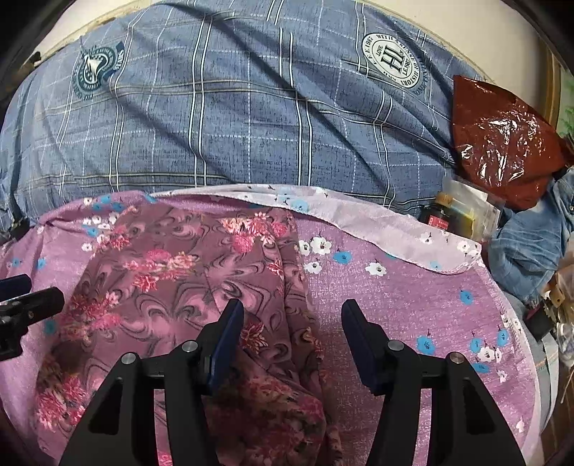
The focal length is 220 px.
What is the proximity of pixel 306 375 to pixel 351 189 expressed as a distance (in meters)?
0.279

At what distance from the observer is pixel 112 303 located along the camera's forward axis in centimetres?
12.6

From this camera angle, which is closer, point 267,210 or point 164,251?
point 164,251

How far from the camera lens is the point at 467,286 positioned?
214mm

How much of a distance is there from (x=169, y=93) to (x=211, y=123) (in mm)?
90

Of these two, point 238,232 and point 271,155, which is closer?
point 238,232

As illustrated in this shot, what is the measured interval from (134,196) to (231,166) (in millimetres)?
148

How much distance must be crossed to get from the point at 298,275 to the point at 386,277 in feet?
0.329

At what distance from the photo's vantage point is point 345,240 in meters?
0.267

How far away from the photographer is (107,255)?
158 mm

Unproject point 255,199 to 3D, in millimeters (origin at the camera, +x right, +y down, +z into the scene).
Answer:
(-46, -61, 279)

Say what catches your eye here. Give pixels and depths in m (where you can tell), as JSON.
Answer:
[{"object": "small dark bottle", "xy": [441, 215], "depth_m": 0.330}, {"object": "blue plaid blanket", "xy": [251, 107], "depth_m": 0.257}, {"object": "purple cloth", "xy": [412, 304], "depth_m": 0.195}, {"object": "dark red plastic bag", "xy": [502, 132]}]

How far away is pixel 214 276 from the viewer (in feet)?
0.529

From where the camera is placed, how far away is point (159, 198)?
271 millimetres

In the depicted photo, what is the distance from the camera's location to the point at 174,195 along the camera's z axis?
0.279 m

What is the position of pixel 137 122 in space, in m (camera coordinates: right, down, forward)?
(-0.234, -0.189, 0.236)

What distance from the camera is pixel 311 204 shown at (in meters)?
0.272
